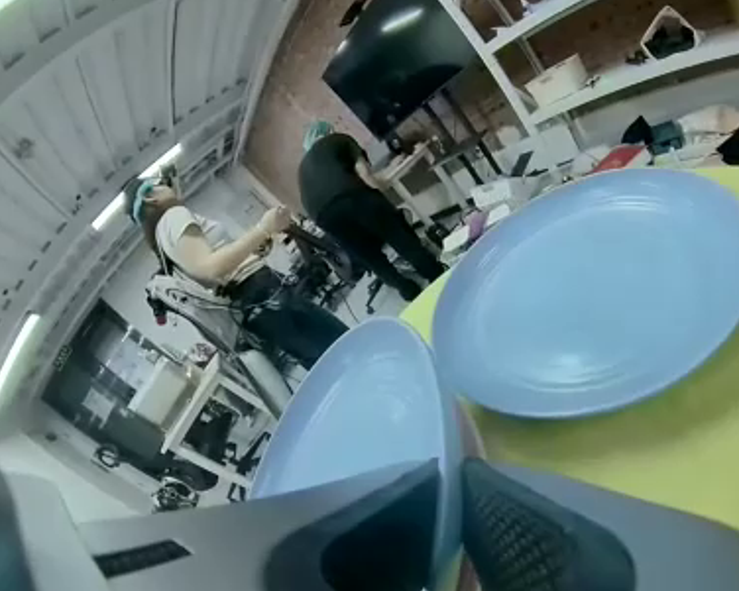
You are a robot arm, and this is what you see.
Prompt: is the spot at column 675, row 434 further away than 0.2 m from cam
Response: No.

Prompt: In this picture, how far from the camera is the spot at column 447, row 324 (m)?
Response: 0.247 m.

Prompt: From where the camera is, is the spot at column 201, row 309 the more distant one compared to the spot at column 508, row 136?
Response: No.

Prompt: Range to the spot at column 649, row 195 (m)?
Response: 0.165 m.

